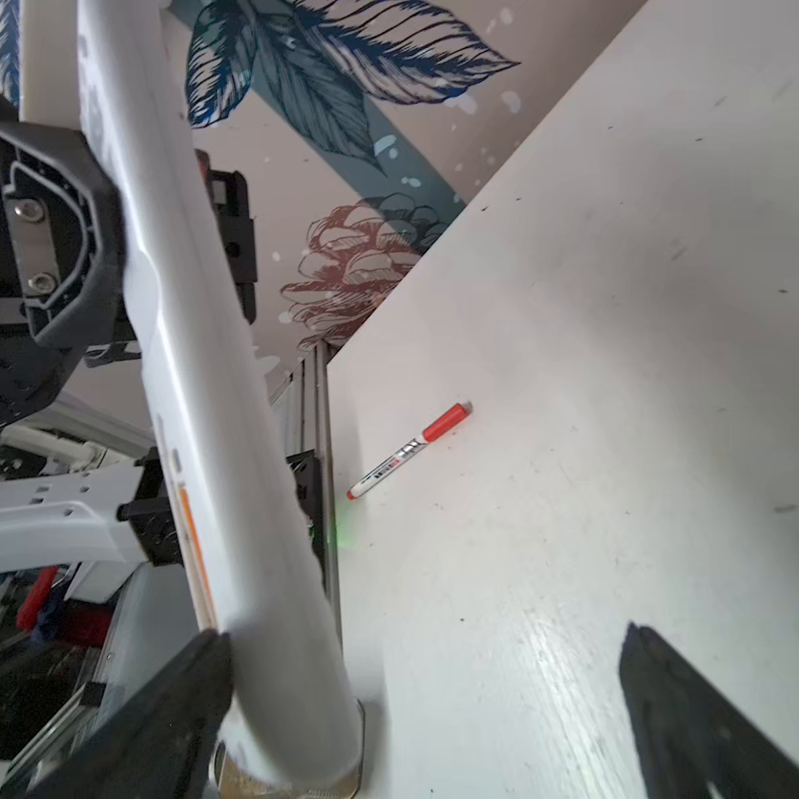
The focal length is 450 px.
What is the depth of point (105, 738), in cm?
6.5
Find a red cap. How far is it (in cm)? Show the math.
Position in the image: (459, 411)
Endpoints: (426, 439), (466, 406)
Span in the image = √((466 − 426)² + (439 − 406)²) = 52 px
Actual span ≈ 4.2 cm
Distance from the camera = focal length × actual span / span in the image = 450 × 4.2 / 52 = 36.3 cm
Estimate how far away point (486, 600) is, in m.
0.268
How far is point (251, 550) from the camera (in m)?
0.095
